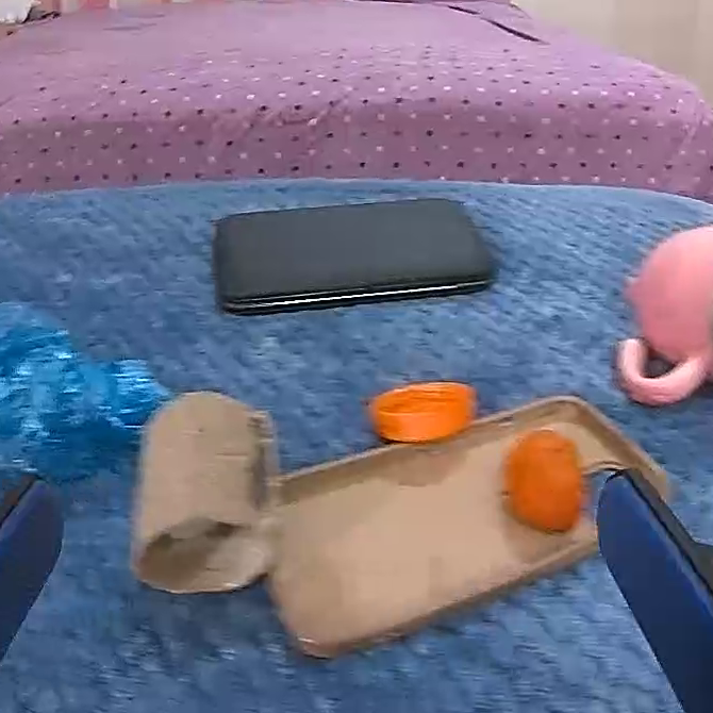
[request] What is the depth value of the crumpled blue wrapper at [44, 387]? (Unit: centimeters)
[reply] 22 centimeters
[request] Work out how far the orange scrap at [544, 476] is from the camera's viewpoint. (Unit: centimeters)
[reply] 21 centimeters
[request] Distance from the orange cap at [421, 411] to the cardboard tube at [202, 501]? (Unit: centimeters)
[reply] 10 centimeters
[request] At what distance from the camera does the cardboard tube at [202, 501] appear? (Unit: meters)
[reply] 0.18 meters
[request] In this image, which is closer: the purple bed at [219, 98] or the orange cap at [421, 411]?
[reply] the orange cap
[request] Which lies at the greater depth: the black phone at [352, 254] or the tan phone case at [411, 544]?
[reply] the black phone
